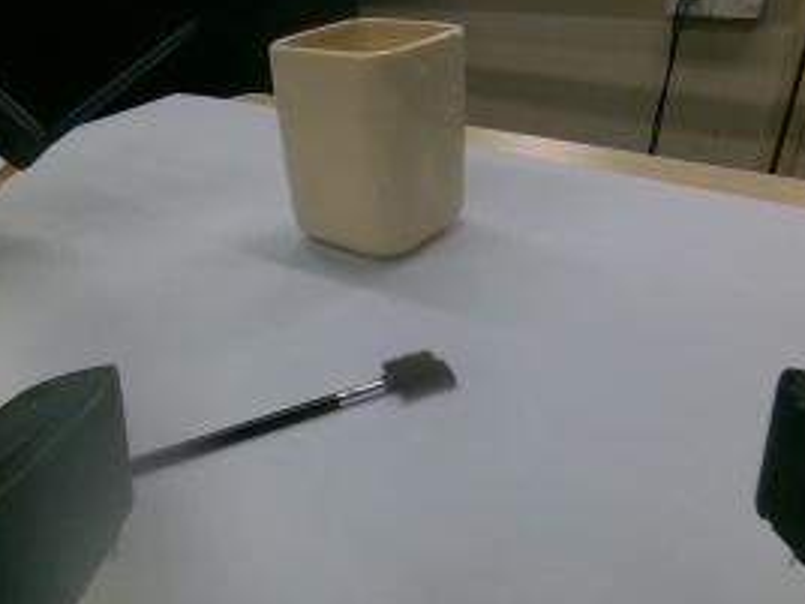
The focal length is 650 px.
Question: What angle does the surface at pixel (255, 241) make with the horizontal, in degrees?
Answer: 0

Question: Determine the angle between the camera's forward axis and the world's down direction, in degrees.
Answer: 58

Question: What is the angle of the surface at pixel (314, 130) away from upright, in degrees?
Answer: 1

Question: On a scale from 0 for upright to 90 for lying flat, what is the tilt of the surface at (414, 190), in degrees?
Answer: 2

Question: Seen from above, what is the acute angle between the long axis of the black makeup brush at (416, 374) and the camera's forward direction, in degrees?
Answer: 81

